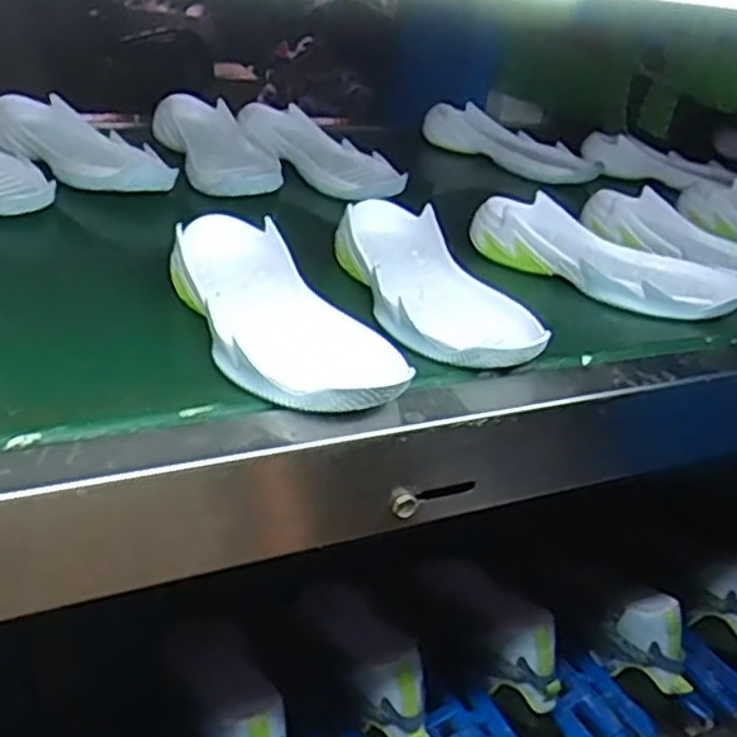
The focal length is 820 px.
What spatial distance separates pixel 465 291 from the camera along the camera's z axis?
61.5 cm

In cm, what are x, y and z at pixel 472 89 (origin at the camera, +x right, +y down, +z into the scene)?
(16.8, -45.0, 131.0)

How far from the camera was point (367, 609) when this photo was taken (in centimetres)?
84.2

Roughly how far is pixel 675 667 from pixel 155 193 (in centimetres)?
69.0

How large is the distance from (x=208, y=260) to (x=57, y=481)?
229 mm

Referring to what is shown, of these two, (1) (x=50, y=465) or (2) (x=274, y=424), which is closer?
(1) (x=50, y=465)

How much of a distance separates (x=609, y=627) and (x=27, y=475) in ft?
2.130

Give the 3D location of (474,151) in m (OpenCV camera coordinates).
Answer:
(0.140, -0.287, 1.074)

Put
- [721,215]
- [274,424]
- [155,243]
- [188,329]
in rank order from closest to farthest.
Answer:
1. [274,424]
2. [188,329]
3. [155,243]
4. [721,215]

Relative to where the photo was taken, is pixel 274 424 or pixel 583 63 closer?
pixel 274 424

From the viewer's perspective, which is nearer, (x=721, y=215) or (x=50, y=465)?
(x=50, y=465)

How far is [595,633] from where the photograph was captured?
0.884m

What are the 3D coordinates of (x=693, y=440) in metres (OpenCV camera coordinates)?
(0.306, 0.067, 0.767)

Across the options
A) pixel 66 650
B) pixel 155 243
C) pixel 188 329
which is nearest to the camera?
pixel 188 329

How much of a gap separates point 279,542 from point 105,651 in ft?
0.645

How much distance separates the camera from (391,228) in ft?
2.265

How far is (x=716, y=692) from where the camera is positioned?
0.858 m

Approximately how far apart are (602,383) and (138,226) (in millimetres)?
411

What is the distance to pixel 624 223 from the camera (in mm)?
791

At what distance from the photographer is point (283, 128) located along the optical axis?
36.15 inches

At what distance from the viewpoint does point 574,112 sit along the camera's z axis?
3.749 feet

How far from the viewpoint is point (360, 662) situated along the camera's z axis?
2.412ft

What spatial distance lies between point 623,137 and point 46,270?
756 millimetres
